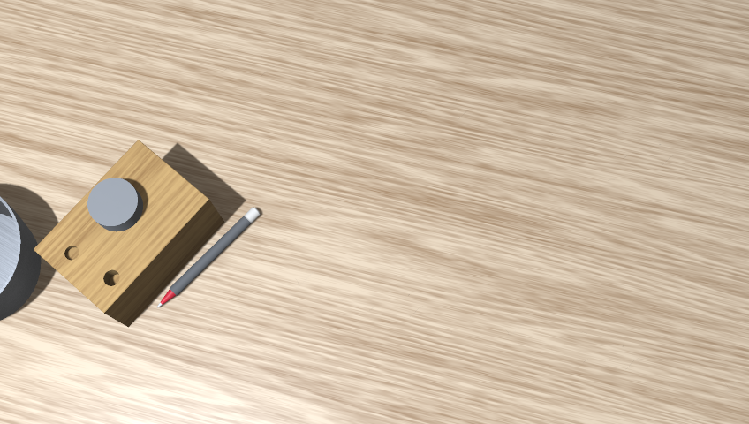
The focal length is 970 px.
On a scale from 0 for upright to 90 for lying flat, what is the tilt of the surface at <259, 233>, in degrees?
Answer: approx. 90°
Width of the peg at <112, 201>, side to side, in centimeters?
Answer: approx. 4.2 centimetres
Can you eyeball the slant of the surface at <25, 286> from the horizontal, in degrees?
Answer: approx. 83°
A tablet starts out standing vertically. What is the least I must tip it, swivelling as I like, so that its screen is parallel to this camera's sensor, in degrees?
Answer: approx. 74°
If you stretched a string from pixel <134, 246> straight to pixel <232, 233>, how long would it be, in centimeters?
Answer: approx. 9.8 centimetres
